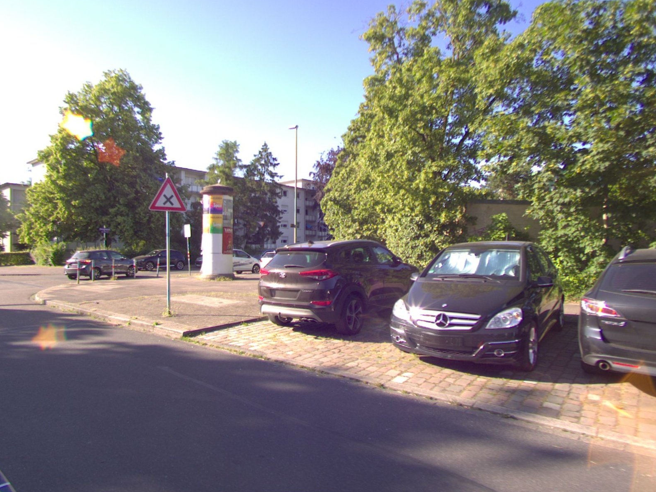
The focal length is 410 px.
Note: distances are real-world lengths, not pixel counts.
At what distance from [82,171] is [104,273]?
59.1 feet

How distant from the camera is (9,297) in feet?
41.4

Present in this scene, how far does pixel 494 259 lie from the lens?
6.26 metres

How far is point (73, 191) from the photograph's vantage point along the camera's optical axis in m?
32.3

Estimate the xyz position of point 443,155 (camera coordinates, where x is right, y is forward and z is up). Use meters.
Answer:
(3.47, 12.84, 2.67)

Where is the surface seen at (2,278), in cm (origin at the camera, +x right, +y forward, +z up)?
(-1756, 2096, -170)

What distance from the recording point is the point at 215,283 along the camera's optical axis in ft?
54.5

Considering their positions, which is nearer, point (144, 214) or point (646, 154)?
point (646, 154)

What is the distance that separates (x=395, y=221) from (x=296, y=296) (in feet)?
23.1

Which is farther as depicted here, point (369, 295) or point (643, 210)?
point (643, 210)

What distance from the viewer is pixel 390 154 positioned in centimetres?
1382

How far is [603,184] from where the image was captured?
10397mm

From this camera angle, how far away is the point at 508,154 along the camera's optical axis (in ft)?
33.3

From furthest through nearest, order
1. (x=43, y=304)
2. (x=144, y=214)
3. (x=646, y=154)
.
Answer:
1. (x=144, y=214)
2. (x=43, y=304)
3. (x=646, y=154)

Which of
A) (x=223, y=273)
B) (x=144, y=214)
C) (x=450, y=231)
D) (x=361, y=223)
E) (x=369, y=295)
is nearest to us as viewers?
(x=369, y=295)

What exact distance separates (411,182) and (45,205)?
3434 cm

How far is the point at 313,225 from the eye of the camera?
79126mm

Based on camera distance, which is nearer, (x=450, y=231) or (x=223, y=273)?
(x=450, y=231)

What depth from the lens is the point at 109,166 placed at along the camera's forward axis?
1352 inches

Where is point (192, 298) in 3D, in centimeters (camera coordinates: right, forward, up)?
(-379, 1132, -143)

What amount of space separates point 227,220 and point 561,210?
12863 millimetres

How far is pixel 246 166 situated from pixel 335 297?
1627 inches

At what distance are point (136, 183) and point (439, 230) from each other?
3145cm
